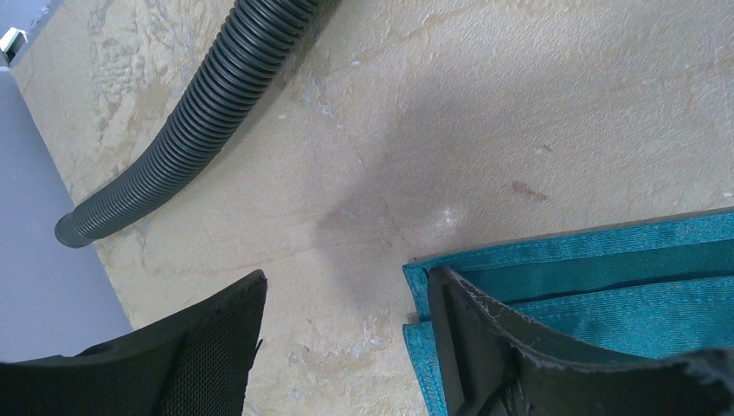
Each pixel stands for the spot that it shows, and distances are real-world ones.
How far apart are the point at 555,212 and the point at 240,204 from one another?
145 mm

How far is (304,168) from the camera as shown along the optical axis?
0.168 metres

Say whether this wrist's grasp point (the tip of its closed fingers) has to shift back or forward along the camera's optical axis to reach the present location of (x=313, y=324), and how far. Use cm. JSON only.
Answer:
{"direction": "forward", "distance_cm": 4.1}

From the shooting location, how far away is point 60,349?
0.864 ft

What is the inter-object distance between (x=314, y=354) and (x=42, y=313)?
21.7 cm

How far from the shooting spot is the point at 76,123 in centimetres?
23.4

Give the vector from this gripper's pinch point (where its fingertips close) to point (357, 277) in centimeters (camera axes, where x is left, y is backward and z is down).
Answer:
(-0.1, -2.2, 0.5)

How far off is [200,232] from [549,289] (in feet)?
0.584

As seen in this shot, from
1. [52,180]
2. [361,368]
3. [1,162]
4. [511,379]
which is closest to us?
[511,379]

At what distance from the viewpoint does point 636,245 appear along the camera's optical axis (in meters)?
0.120

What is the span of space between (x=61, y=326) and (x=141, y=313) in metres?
0.070

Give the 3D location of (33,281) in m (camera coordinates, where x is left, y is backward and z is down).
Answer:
(0.244, -0.264, 0.050)

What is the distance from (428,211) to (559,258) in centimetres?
5.0

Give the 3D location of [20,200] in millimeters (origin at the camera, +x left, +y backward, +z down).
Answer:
(261, -273, -8)

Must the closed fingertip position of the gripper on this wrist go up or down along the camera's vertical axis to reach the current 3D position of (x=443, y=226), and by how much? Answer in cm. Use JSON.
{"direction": "up", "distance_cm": 1.9}

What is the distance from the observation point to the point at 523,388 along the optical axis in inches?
2.79

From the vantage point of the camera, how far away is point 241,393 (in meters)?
0.120

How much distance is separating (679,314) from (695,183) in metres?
0.043

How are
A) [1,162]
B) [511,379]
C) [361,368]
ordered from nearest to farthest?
[511,379] < [361,368] < [1,162]

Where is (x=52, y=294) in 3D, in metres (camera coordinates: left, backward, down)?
(0.235, -0.270, 0.060)

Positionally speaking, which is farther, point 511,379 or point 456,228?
point 456,228

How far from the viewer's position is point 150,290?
24.4 centimetres

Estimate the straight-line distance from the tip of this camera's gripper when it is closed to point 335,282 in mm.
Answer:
31

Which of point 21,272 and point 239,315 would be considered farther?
point 21,272

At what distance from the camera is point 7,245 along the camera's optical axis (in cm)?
26.0

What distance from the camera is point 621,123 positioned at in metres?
0.114

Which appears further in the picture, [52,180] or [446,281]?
[52,180]
